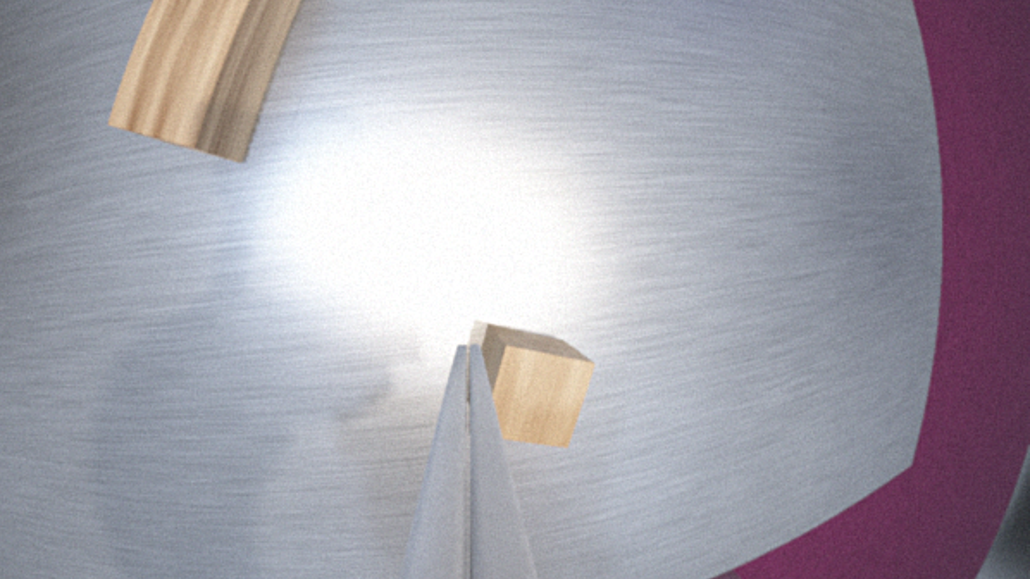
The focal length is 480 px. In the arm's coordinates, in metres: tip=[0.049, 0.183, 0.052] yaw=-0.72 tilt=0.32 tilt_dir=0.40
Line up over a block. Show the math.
Block: at (534, 385)
Spot straight below the gripper: (438, 297)
Error right in the image ≈ 0.033 m
Error up in the image ≈ -0.027 m
Image right, in the arm's axes = (cos(yaw), sin(yaw)) = (cos(-0.72), sin(-0.72)) = (0.752, -0.659)
Image up, in the arm's axes = (-sin(yaw), cos(yaw)) = (0.659, 0.752)
Move = error right × image right + error up × image up = 0.033 × (0.752, -0.659) + (-0.027) × (0.659, 0.752) = (0.007, -0.042) m
Target = tip + move = (0.049, 0.183) + (0.007, -0.042) = (0.056, 0.141) m
Distance to move = √(0.007² + (-0.042)²) = 0.043 m
Lined up already (within 0.02 m)? 0.043 ≥ 0.02, so no
